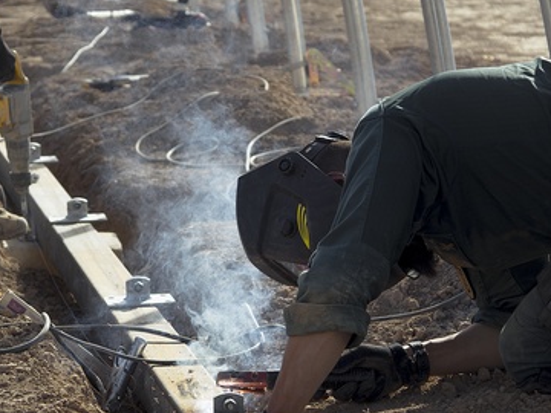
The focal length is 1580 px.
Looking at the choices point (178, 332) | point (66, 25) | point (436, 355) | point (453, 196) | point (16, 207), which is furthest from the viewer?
point (66, 25)

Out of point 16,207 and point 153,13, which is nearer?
point 16,207

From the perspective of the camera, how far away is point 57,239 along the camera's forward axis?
17.5ft

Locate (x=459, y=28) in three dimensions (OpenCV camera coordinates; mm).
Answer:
(1106, -1069, 9476)

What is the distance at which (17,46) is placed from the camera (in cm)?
911

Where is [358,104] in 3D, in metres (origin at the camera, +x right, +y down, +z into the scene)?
(0.32, -0.40, 6.15)

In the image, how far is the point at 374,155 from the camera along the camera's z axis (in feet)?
10.3

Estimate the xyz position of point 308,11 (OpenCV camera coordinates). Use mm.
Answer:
(216, -1285, 10402)

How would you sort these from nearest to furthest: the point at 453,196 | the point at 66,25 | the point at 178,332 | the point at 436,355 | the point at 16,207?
the point at 453,196, the point at 436,355, the point at 178,332, the point at 16,207, the point at 66,25

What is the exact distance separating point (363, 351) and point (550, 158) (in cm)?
78

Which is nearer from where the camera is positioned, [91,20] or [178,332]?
[178,332]

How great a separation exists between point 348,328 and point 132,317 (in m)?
1.43

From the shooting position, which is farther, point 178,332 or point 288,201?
point 178,332

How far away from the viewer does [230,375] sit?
3752mm

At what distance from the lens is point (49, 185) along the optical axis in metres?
6.01

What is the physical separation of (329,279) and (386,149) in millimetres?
289

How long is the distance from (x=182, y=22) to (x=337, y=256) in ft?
20.3

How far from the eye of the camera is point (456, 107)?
320 centimetres

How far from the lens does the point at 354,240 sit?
311cm

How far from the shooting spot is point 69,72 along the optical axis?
27.0 ft

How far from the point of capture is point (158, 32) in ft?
29.7

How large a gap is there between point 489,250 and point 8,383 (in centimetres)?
128

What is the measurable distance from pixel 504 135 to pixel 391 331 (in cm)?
138
